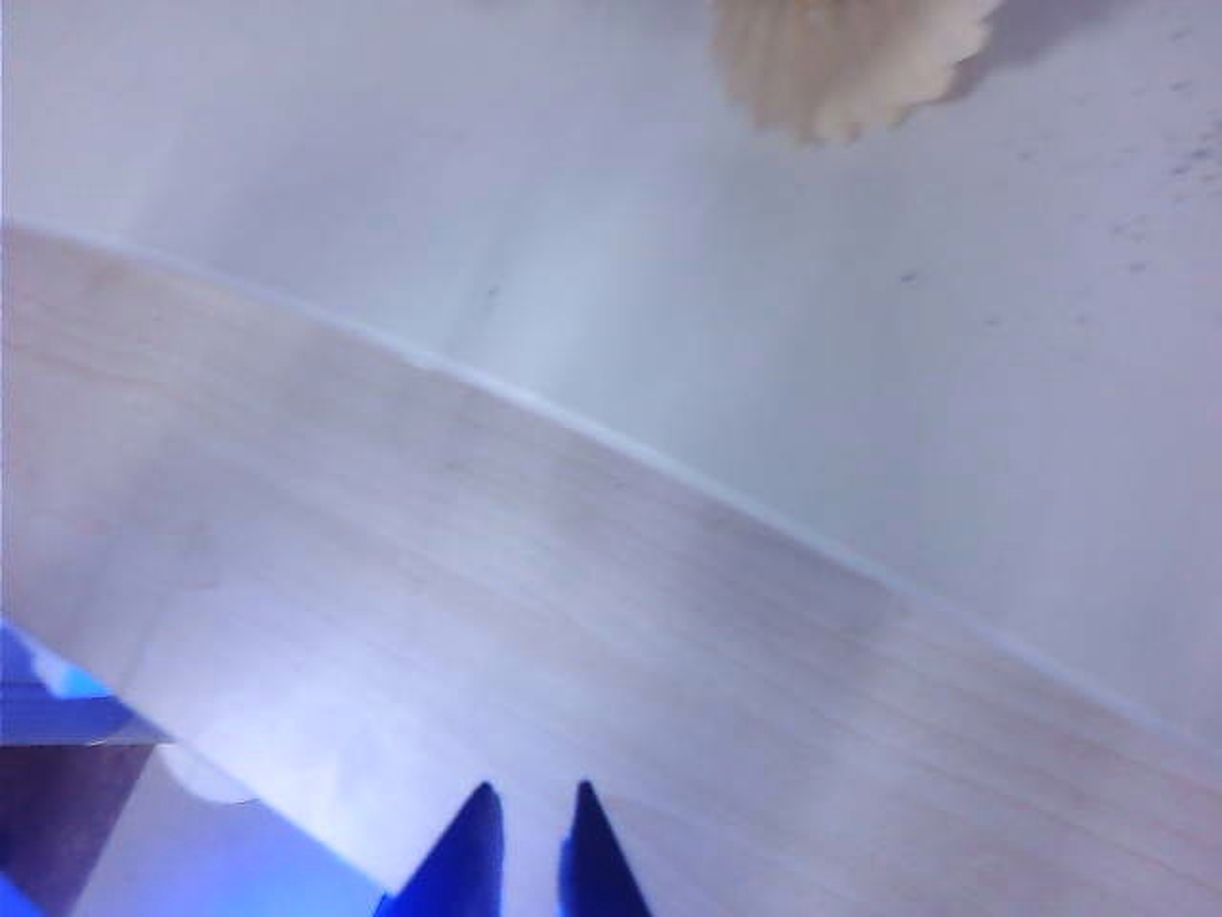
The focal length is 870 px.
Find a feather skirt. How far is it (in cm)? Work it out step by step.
Pixel: (850, 65)
Edges: (720, 71), (957, 71)
Size in pixels = 957 - 720 = 237 px
True size ≈ 5.6 cm
Distance from the camera = focal length * true size / size in pixels = 870 * 5.6 / 237 = 20.6 cm
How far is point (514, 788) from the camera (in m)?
0.264
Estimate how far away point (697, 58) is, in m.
0.236
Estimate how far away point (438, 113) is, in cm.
26.5
